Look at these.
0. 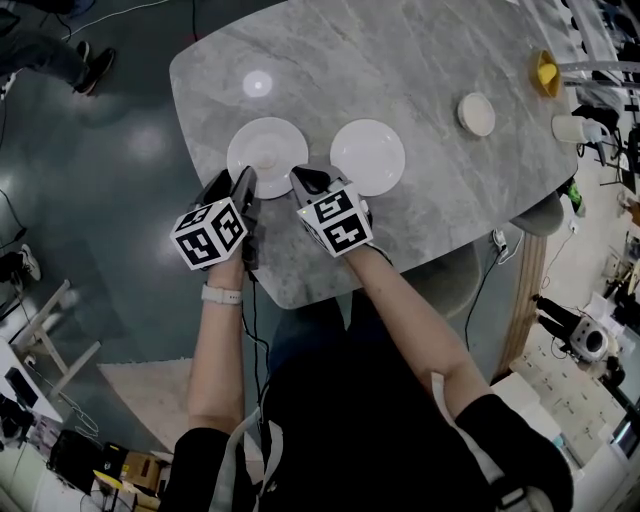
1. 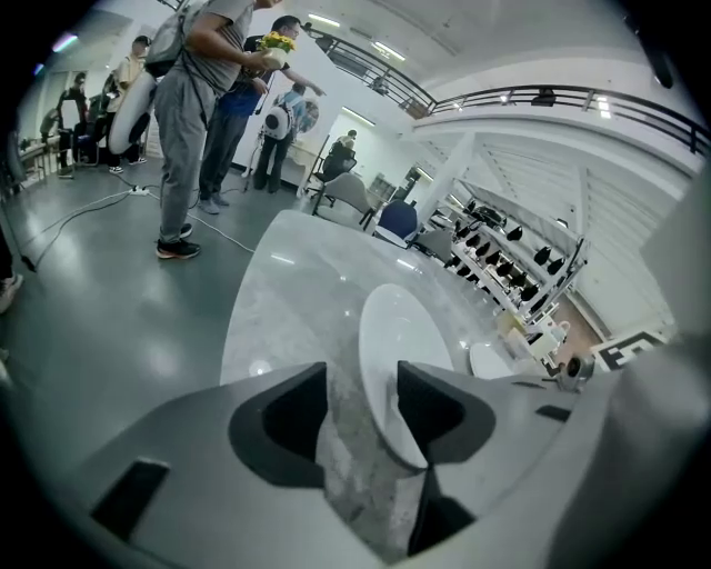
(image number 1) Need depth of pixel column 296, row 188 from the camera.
2.81 m
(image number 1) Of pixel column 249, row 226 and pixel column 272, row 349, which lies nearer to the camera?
pixel column 272, row 349
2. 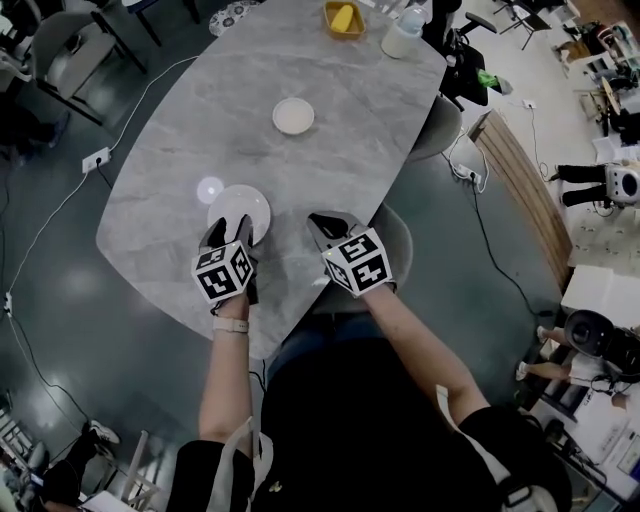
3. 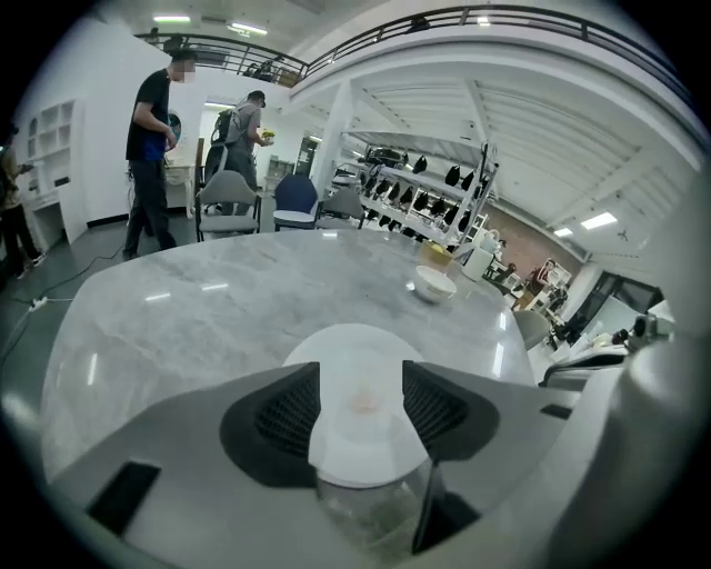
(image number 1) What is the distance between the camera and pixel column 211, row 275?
0.87 m
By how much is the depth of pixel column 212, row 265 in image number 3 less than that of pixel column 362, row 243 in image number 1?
0.11 m
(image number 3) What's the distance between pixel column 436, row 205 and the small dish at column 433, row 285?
1.93 m
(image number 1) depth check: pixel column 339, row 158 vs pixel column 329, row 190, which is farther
pixel column 339, row 158
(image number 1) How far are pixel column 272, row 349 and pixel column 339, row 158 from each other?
3.76 m
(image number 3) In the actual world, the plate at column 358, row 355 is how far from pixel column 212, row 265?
0.27 m
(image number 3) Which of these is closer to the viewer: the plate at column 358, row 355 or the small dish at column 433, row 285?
the plate
